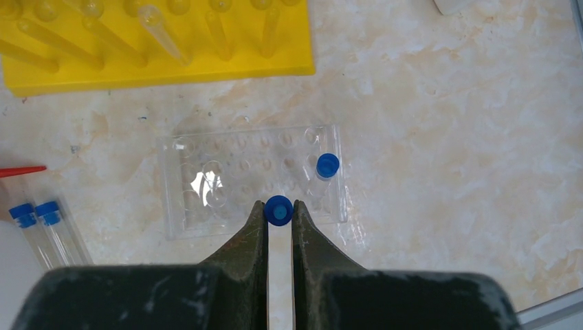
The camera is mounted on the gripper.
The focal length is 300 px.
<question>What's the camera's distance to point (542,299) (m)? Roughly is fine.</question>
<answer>approx. 0.28 metres</answer>
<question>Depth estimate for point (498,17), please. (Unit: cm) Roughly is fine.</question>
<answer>approx. 26 centimetres</answer>
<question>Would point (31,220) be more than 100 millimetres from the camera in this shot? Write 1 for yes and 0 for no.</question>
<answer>1</answer>
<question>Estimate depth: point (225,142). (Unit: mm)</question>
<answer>approx. 246 millimetres</answer>
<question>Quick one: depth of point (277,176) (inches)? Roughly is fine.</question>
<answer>approx. 10 inches</answer>
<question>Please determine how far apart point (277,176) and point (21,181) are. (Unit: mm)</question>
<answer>approx. 203 millimetres</answer>
